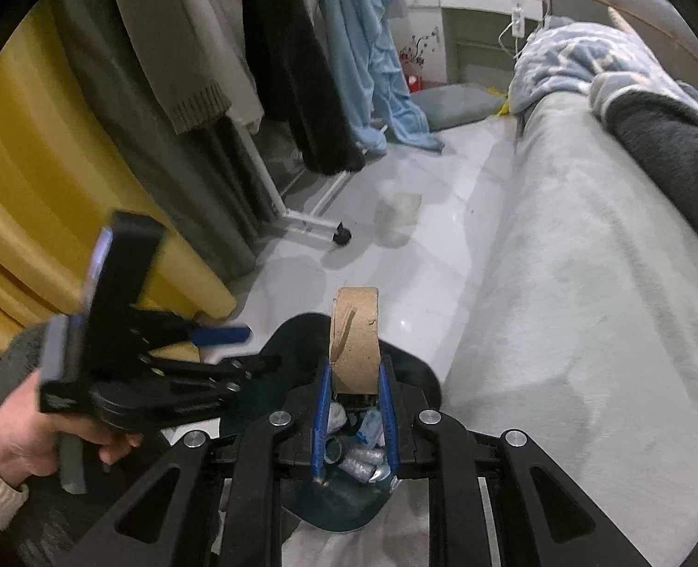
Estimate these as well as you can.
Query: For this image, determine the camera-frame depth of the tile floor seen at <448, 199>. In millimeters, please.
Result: Maybe 797 millimeters.
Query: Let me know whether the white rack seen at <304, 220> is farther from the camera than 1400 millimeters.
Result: no
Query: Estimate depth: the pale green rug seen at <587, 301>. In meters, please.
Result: Somewhere near 0.137 meters.
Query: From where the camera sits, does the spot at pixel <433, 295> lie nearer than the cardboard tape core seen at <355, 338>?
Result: no
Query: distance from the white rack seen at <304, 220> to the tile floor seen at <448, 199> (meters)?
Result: roughly 0.429 meters
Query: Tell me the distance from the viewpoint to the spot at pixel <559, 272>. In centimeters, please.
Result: About 16.3 centimeters.
